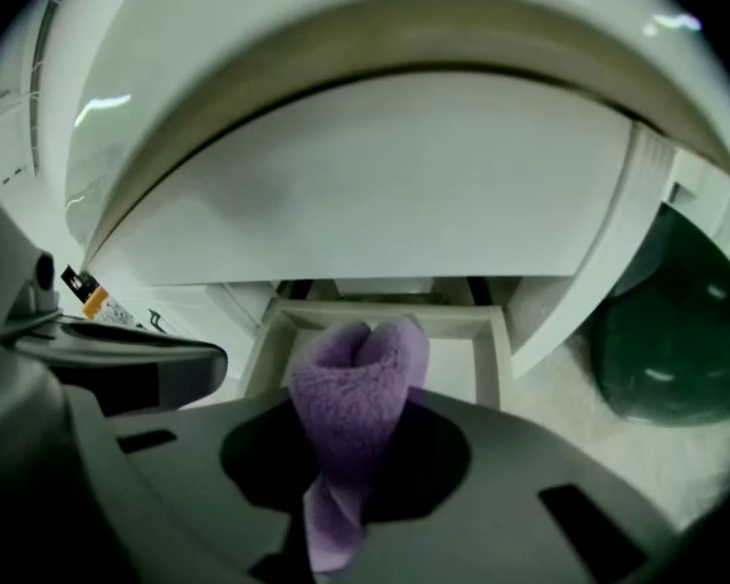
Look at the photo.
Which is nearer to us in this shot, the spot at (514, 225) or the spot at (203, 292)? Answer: The spot at (514, 225).
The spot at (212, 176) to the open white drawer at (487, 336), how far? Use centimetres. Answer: 24.0 centimetres.
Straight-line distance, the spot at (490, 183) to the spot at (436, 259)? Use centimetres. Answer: 4.5 centimetres.
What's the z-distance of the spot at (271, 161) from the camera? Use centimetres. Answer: 6.4 centimetres.
